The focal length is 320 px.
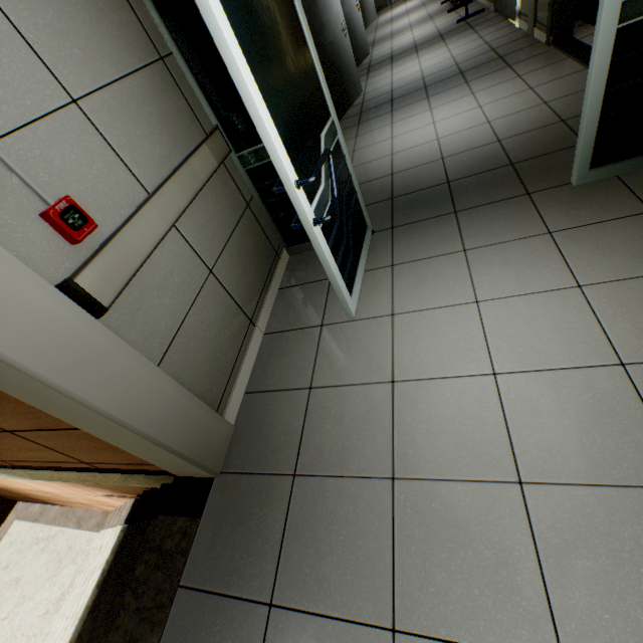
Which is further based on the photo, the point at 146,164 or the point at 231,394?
the point at 231,394

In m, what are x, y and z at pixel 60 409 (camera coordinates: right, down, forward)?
(-1.04, 0.35, 1.29)

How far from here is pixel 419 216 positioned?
2.70 meters

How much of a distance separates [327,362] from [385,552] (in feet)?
3.37

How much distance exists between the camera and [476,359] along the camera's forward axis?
1.67 meters

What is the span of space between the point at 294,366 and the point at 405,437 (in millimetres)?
855

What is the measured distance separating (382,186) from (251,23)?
2.14m

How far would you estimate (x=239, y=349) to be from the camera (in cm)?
219

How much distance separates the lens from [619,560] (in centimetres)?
104

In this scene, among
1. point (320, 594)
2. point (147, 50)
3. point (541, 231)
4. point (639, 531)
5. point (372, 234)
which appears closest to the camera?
point (639, 531)

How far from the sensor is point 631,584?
100 centimetres

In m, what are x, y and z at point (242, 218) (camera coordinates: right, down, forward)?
(-0.60, -0.79, 2.46)

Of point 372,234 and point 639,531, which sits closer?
point 639,531

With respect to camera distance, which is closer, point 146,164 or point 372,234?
point 146,164

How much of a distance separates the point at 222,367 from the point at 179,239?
0.79 m

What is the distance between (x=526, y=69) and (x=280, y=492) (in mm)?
5192

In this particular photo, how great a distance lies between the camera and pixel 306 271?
2.79 metres

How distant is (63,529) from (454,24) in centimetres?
1113

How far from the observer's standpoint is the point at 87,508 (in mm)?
4238

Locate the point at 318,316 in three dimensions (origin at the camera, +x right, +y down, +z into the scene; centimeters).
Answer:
(-2, -3, 235)

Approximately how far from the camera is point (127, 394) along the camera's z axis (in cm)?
137

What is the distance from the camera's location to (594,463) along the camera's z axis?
1220mm

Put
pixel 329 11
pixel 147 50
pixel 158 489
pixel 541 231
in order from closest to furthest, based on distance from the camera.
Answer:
pixel 147 50 < pixel 541 231 < pixel 158 489 < pixel 329 11
